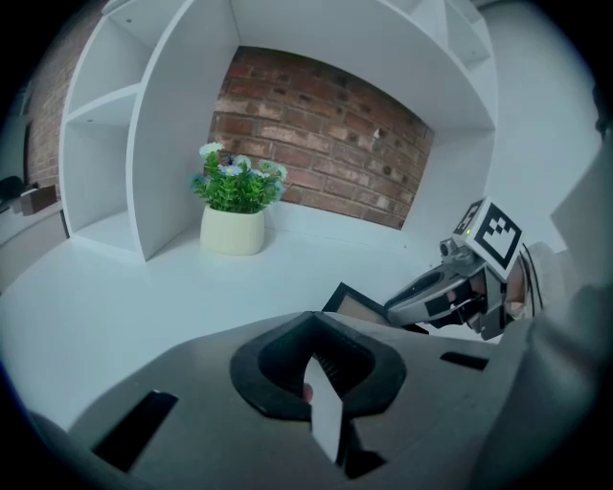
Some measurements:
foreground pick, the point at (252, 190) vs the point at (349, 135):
point at (252, 190)
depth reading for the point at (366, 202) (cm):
51.0
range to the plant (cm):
23.0
